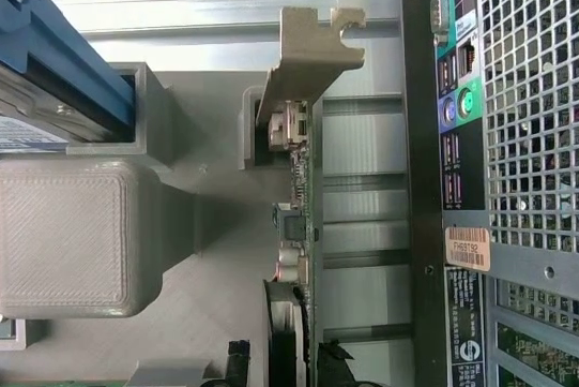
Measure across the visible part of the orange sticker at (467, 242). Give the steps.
Real span ≈ 1.8 cm
Endpoints: (467, 227), (467, 268)
Span in pixels = 268 - 227 = 41 px
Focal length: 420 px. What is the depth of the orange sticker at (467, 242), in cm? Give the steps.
Depth = focal length · real span / span in pixels = 420 · 1.8 / 41 = 18.4 cm
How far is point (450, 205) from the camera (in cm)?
19.5
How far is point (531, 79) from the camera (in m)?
0.14
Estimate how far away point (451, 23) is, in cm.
18.4
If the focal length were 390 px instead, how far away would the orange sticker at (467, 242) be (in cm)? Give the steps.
Depth = focal length · real span / span in pixels = 390 · 1.8 / 41 = 17.1 cm
